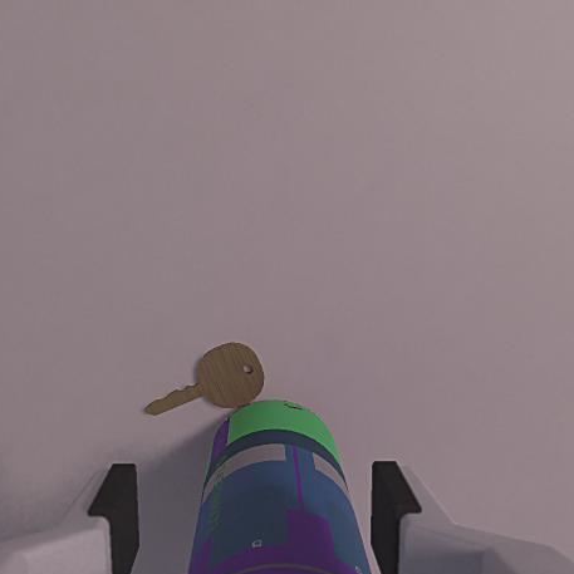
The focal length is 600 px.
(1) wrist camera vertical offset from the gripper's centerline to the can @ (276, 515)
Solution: Down by 1.5 centimetres.
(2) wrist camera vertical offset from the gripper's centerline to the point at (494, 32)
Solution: Up by 12.9 centimetres.
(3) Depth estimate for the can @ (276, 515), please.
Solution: 16.1 centimetres.
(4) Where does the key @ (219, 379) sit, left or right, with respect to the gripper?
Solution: Left.
